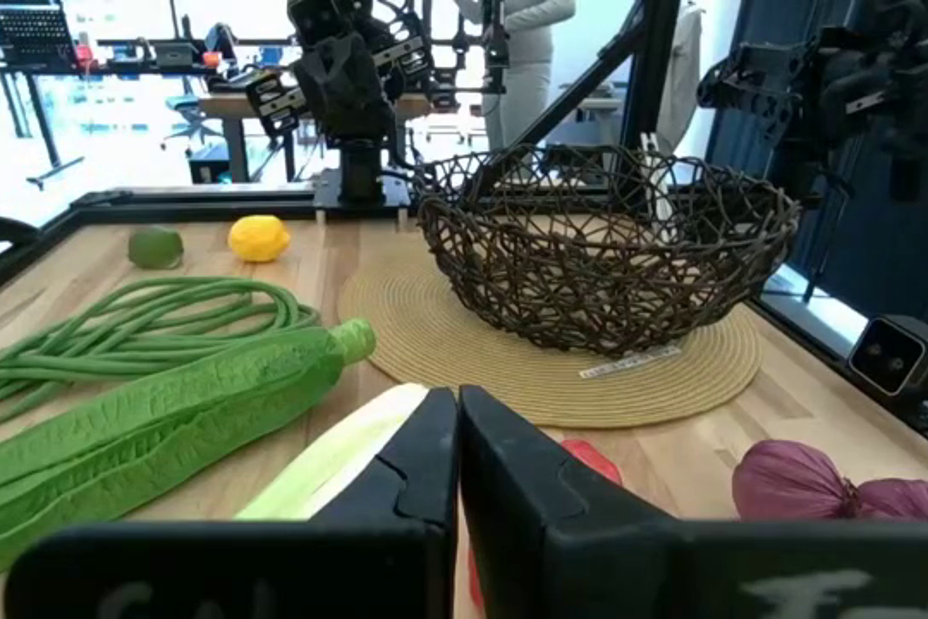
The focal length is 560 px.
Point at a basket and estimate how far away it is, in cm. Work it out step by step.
Pixel: (616, 269)
Edges: (421, 224), (770, 274)
Size in the image = √((770 − 421)² + (274 − 224)²) = 353 px
Physical size ≈ 25.7 cm
Distance = focal length × physical size / size in the image = 560 × 25.7 / 353 = 40.8 cm
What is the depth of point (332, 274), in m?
0.584
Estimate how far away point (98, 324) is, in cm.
48.8
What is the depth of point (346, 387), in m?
0.407
